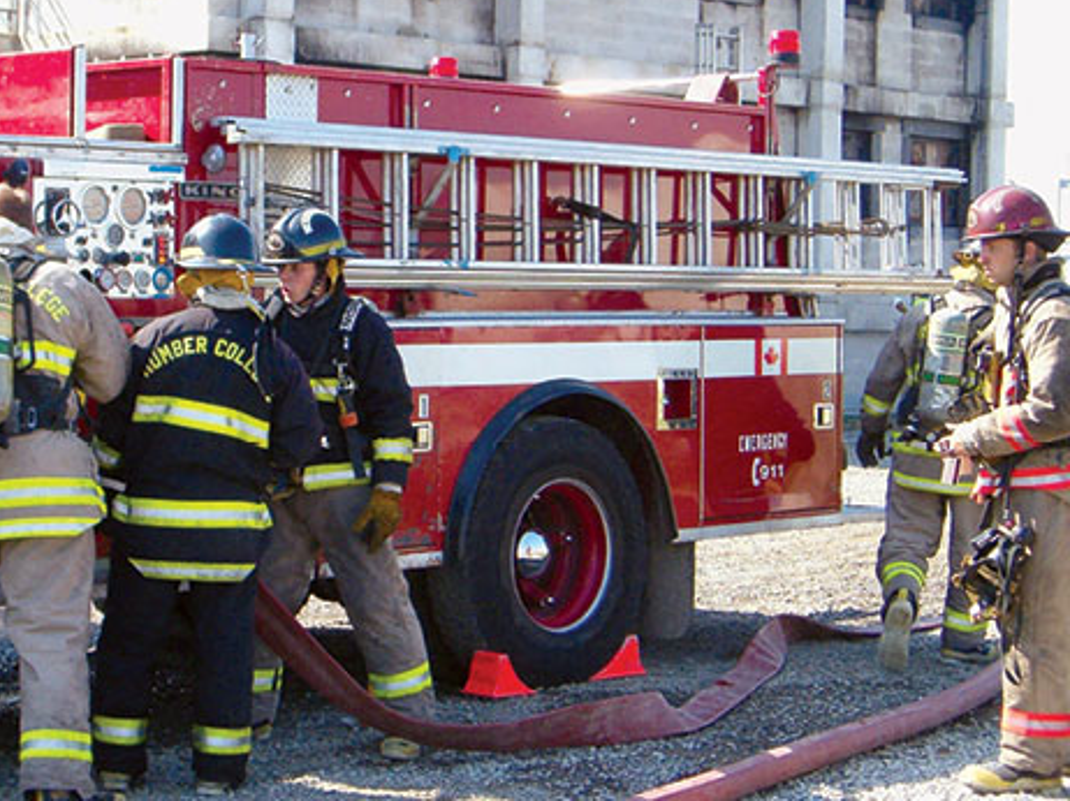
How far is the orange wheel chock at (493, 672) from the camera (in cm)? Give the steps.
Endpoints: (461, 690), (534, 690)
Physical span ≈ 27.9 cm
Span in pixels = 534 - 461 = 73 px
Focal length ≈ 1890 px
Depth = focal length × physical span / span in pixels = 1890 × 27.9 / 73 = 722.3 cm
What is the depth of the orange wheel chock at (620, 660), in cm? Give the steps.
Endpoints: (594, 674), (645, 673)
Physical span ≈ 20.6 cm
Span in pixels = √((645 - 594)² + (674 - 673)²) = 51 px
Depth = focal length × physical span / span in pixels = 1890 × 20.6 / 51 = 763.4 cm
